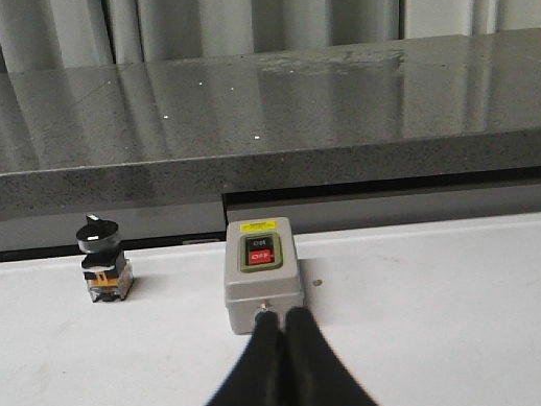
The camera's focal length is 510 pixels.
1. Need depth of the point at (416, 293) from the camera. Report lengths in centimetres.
About 43.4cm from the camera.
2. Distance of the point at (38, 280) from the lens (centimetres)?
About 49.9cm from the camera.
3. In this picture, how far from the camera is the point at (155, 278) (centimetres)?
That's 48.8cm.
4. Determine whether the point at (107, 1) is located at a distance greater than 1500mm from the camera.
No
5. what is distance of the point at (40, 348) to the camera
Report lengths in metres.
Around 0.409m.
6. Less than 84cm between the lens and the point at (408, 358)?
Yes
